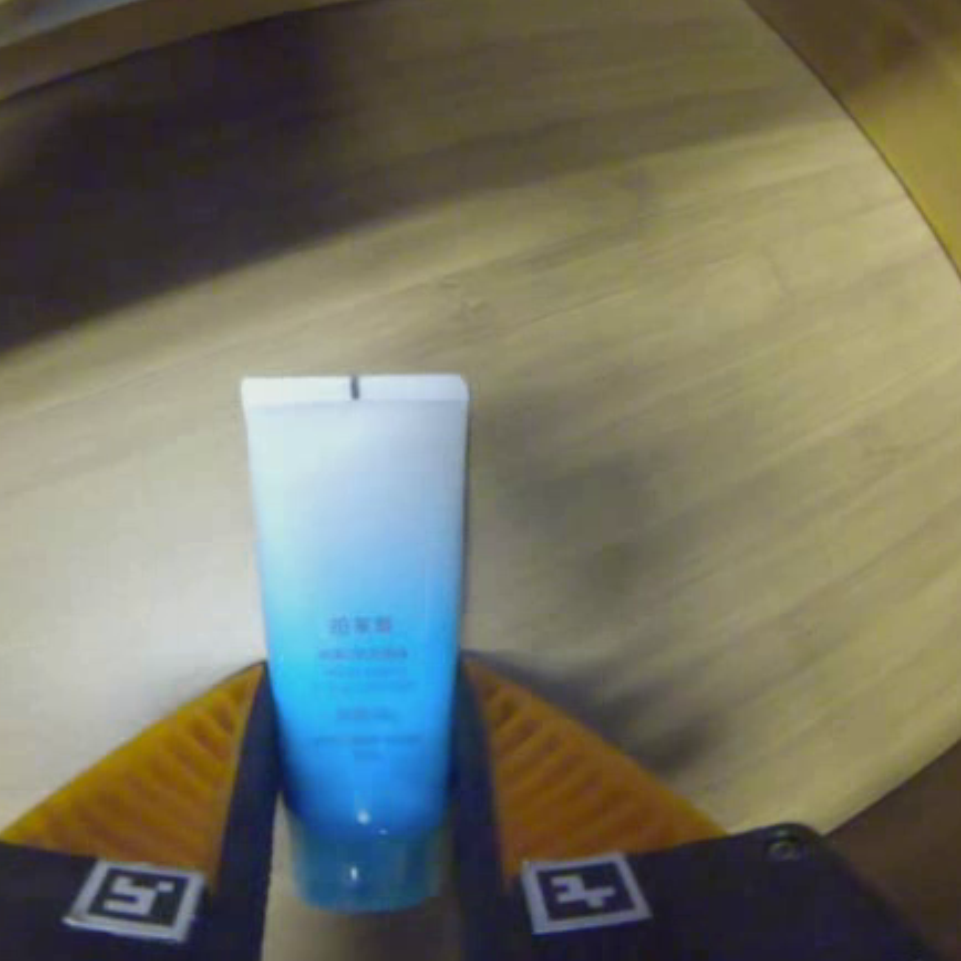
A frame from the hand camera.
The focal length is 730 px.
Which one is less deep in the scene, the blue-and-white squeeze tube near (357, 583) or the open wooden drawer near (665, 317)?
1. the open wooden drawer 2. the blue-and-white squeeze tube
2. the blue-and-white squeeze tube
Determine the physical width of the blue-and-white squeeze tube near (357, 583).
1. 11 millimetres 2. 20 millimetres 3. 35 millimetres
3. 35 millimetres
